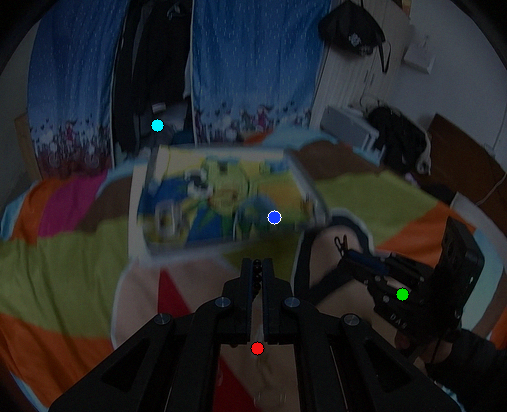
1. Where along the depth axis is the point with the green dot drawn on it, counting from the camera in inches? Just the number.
5.5
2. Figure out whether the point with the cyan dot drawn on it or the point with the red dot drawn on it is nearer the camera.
point with the red dot drawn on it
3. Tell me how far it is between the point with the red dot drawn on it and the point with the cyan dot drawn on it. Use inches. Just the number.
54.7
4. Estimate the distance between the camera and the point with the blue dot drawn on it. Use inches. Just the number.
13.7
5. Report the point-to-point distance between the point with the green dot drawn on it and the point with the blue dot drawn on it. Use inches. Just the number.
9.7
